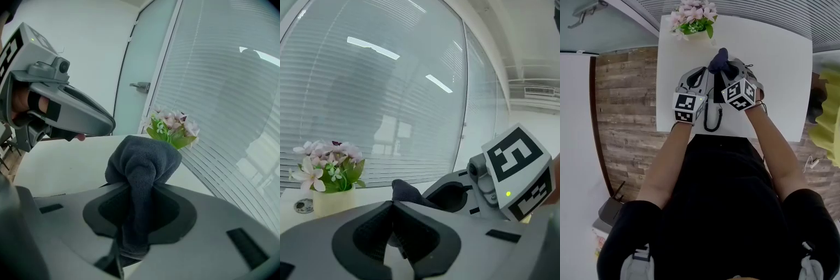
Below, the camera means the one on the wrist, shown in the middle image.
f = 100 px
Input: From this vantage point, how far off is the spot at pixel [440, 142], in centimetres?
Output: 66 centimetres
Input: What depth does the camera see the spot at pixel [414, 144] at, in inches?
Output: 21 inches
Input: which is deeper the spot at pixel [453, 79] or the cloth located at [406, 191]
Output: The spot at pixel [453, 79]
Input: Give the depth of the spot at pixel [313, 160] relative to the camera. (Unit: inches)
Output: 6 inches
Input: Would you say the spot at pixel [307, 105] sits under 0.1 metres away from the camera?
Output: Nope
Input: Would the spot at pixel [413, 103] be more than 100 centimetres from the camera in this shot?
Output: Nope
